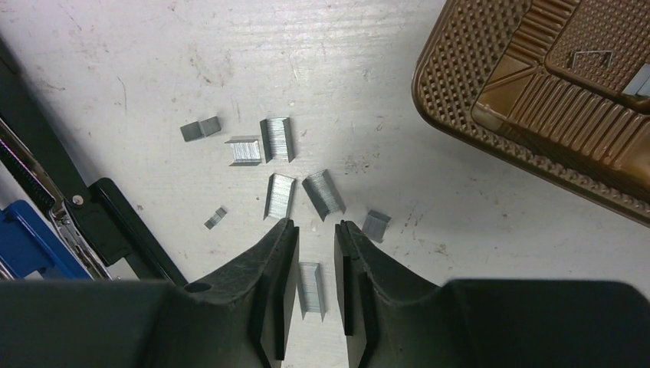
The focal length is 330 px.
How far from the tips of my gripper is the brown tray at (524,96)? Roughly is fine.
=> 101 millimetres
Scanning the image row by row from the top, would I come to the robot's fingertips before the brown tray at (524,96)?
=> no
